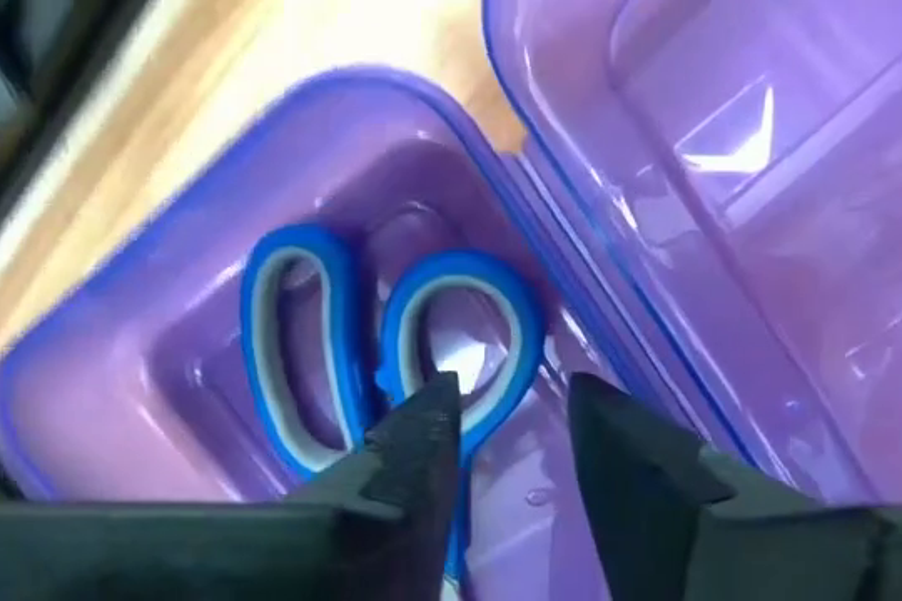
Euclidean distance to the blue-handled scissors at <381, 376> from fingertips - 4 centimetres
